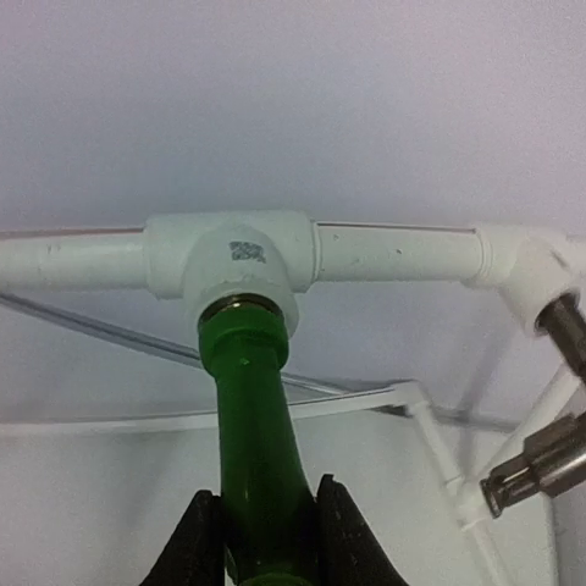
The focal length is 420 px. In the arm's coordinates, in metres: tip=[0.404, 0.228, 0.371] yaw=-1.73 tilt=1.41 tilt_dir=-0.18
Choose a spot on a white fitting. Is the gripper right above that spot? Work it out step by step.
White fitting: at (233, 259)
Where the gripper would land: (276, 504)
Error right in the image ≈ -0.016 m
Error up in the image ≈ 0.069 m
Image right, in the arm's axes = (cos(yaw), sin(yaw)) = (cos(-1.73), sin(-1.73)) = (-0.159, -0.987)
Image up, in the arm's axes = (-sin(yaw), cos(yaw)) = (0.987, -0.159)
Move = error right * image right + error up * image up = -0.016 * (-0.159, -0.987) + 0.069 * (0.987, -0.159) = (0.071, 0.005) m
Target = tip + move = (0.404, 0.228) + (0.071, 0.005) = (0.475, 0.233) m
Length of the move = sqrt(0.071^2 + 0.005^2) = 0.071 m
Lined up (within 0.02 m)? 0.071 >= 0.02, so no
